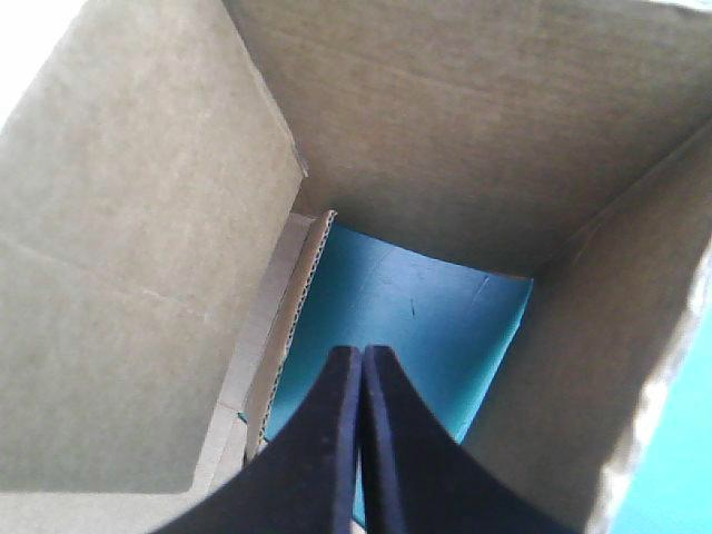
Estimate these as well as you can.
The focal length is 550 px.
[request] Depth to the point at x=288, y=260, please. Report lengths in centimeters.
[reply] Roughly 26.6 centimeters
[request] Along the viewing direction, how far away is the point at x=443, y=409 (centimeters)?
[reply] Roughly 24.6 centimeters
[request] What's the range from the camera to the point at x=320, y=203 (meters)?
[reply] Roughly 0.243 meters
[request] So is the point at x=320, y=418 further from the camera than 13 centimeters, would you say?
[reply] No
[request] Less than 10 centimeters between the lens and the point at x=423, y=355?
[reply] No
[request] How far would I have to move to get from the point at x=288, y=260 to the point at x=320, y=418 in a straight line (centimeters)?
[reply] Roughly 18.2 centimeters
